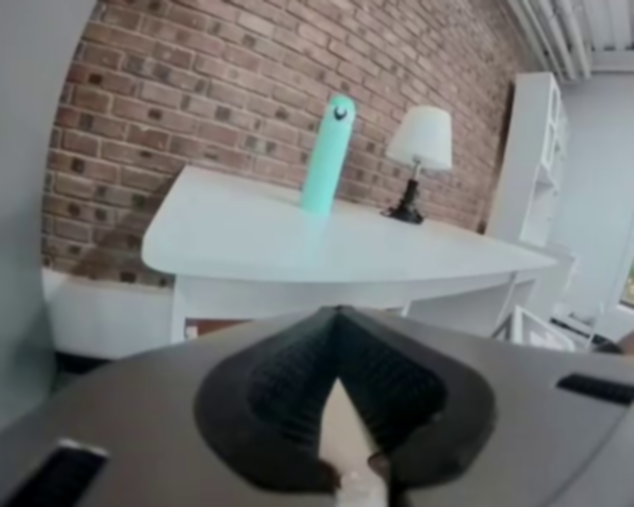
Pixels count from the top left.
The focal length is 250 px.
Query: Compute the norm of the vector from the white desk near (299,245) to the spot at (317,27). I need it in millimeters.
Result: 779 millimeters or so.
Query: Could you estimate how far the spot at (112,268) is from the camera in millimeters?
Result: Roughly 621 millimeters.
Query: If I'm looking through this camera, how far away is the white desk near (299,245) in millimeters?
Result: 251 millimeters, roughly.
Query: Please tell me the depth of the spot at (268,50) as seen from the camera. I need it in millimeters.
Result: 557 millimeters.
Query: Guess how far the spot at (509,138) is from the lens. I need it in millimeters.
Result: 1246 millimeters, roughly.
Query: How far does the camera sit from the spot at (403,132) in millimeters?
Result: Depth: 643 millimeters.
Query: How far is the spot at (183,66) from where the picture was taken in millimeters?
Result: 487 millimeters.
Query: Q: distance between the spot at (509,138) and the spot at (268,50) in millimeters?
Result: It's about 1607 millimeters.
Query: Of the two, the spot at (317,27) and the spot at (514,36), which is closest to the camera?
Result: The spot at (317,27) sits closer.
